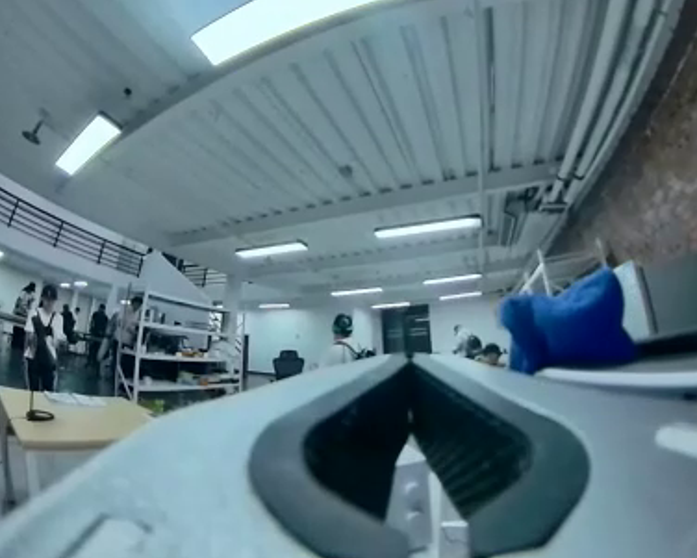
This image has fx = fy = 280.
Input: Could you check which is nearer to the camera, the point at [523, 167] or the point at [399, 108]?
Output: point at [399, 108]
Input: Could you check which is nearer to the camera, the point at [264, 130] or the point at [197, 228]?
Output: point at [264, 130]
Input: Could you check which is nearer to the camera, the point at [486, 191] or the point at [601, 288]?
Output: point at [601, 288]
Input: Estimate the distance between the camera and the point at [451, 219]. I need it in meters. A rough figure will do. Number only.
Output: 2.7
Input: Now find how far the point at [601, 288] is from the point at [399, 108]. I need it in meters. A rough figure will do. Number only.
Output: 2.0
